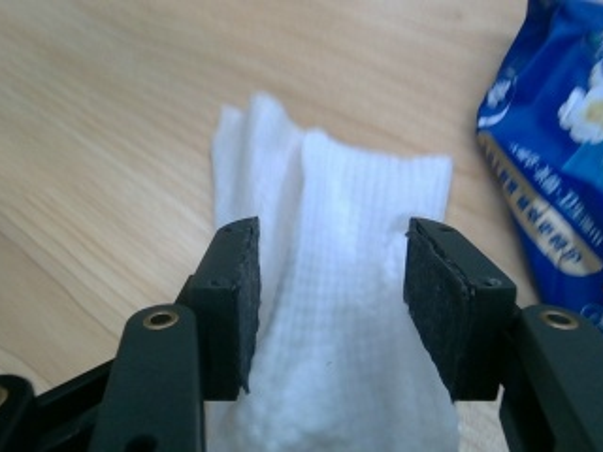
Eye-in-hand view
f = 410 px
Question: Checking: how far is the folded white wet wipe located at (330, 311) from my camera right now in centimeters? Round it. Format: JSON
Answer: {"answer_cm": 12}

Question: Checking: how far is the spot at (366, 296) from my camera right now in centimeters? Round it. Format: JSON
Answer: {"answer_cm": 13}

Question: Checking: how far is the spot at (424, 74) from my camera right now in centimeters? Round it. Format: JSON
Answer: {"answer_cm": 18}

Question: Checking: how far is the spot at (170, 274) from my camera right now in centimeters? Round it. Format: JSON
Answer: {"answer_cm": 13}

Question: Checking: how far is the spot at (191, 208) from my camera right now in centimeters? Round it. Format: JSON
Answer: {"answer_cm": 14}

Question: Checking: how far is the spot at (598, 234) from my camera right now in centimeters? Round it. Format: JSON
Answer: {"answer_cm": 11}

